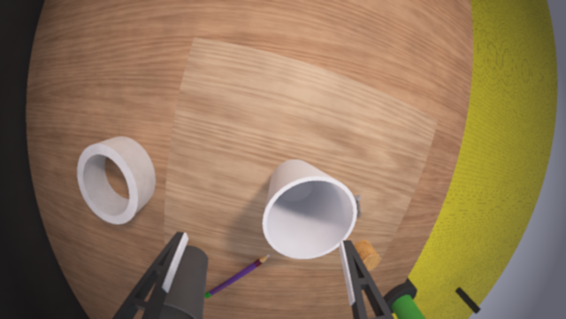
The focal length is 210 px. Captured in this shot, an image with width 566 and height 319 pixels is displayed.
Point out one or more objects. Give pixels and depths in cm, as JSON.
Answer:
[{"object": "cylinder", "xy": [367, 254], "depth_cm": 26.3}, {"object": "cup", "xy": [307, 211], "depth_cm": 23.7}, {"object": "pencil", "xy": [236, 276], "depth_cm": 27.8}, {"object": "bolt", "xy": [358, 204], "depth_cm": 26.9}]

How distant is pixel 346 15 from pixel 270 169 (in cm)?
21.1

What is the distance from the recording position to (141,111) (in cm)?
21.3

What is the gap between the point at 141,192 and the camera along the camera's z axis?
0.653ft

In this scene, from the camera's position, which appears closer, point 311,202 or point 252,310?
point 311,202

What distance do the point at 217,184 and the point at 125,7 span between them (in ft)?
0.89

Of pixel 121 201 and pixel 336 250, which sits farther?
pixel 336 250

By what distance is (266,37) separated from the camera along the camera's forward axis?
210 mm

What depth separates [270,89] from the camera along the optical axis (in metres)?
0.23

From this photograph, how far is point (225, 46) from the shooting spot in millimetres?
207

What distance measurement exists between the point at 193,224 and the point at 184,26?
0.25 meters

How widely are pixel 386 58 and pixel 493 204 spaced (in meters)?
2.28

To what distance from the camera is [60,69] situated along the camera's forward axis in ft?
0.57

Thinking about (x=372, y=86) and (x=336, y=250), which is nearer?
(x=372, y=86)

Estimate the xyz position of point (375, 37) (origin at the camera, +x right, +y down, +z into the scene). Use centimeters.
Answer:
(11.6, -15.3, 22.1)

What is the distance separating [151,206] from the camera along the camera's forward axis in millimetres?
245

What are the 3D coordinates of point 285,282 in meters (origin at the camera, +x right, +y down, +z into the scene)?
(0.004, 0.195, 0.302)

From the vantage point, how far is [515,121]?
1.13m
